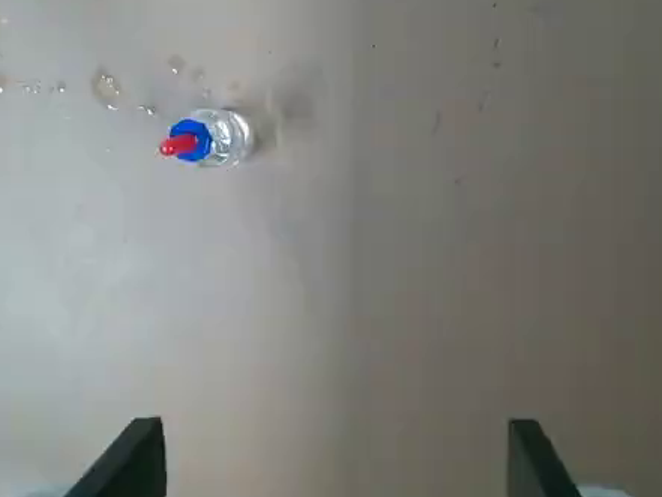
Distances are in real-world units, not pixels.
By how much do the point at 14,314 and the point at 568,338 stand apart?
0.607 meters

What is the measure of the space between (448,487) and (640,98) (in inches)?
17.87

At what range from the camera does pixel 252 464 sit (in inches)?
26.46

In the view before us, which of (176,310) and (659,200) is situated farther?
(176,310)

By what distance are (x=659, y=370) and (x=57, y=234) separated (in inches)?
25.80

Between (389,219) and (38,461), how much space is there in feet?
1.650

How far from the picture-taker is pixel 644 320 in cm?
57.3

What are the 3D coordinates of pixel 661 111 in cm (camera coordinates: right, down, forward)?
(31.7, -13.1, 53.0)

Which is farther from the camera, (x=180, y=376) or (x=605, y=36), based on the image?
(x=180, y=376)

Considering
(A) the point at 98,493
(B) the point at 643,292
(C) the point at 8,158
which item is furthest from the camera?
(C) the point at 8,158

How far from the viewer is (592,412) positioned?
600 millimetres

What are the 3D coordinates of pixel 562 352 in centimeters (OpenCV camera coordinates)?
(24.0, 10.8, 59.2)

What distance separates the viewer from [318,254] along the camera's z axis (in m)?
0.611

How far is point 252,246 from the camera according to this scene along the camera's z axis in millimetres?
621

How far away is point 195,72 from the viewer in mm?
592

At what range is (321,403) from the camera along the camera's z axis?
25.38 inches

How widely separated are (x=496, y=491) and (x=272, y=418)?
25.8 centimetres

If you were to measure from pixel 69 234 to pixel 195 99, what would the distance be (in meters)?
0.207

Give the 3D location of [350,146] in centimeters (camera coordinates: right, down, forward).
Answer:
(2.0, -10.3, 58.3)

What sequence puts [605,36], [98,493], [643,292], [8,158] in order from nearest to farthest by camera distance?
[98,493], [605,36], [643,292], [8,158]

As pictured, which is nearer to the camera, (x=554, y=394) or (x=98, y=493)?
(x=98, y=493)

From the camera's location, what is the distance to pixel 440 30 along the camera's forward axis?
546 mm

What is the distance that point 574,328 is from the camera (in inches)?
23.04
